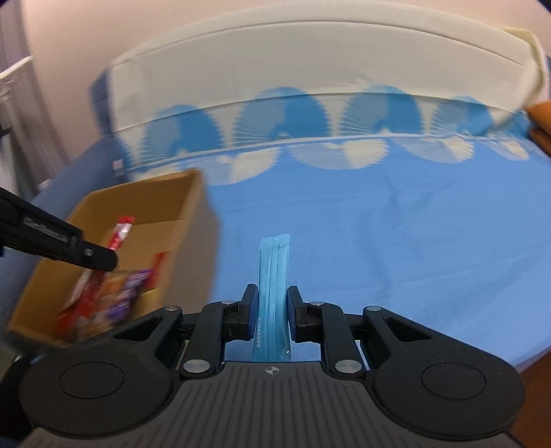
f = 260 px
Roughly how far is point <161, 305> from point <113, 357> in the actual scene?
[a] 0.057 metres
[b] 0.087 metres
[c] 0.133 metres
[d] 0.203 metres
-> d
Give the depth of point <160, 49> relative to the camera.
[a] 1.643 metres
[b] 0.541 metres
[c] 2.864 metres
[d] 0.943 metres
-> b
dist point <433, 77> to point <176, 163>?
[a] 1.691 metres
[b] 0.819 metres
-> b
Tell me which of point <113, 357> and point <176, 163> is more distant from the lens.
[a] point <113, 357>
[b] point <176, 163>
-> b
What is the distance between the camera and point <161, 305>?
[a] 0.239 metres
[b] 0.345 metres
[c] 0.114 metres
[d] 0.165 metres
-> a
